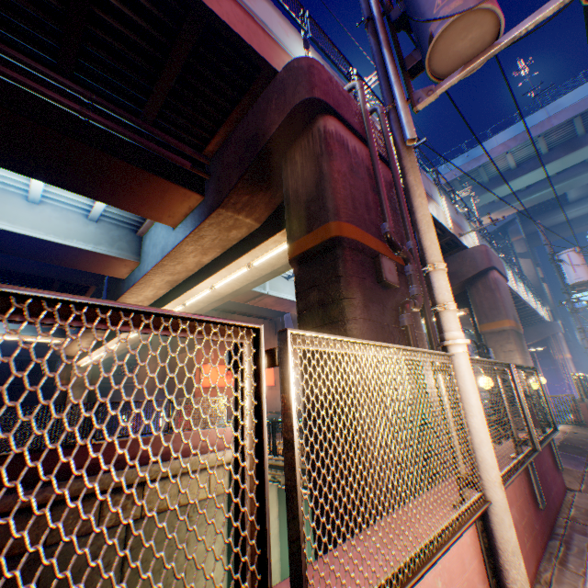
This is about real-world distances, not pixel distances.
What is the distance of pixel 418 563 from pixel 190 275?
11.6 meters

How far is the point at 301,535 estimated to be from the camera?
41.5 inches

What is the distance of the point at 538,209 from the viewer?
43.5 metres

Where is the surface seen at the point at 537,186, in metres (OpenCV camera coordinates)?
(29.12, -12.78, 35.09)

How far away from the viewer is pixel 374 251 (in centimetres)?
609

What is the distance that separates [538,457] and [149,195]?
10.5 meters

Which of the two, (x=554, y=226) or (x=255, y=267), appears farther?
(x=554, y=226)

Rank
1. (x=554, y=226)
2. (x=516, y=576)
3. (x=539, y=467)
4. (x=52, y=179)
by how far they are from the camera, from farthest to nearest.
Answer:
(x=554, y=226) → (x=52, y=179) → (x=539, y=467) → (x=516, y=576)

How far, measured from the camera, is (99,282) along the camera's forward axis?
1803 cm

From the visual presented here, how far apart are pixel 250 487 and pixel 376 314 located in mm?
4752

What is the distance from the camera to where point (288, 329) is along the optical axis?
1312 mm

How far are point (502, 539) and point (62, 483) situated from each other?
1069 centimetres

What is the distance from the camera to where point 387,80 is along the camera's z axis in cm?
395

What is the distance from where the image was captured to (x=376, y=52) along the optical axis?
4.18 m

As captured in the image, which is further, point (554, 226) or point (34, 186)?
point (554, 226)

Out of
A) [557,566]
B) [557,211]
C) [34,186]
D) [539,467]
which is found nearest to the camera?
[557,566]

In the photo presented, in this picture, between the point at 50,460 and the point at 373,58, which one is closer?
the point at 373,58

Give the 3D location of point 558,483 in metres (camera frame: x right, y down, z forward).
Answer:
(4.64, 3.33, 5.17)

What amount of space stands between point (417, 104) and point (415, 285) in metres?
3.80

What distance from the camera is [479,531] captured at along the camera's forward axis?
2.35m

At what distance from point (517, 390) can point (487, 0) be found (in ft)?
15.0

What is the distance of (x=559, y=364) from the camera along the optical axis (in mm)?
36438

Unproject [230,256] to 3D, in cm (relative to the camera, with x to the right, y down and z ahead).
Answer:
(-215, -125, 991)
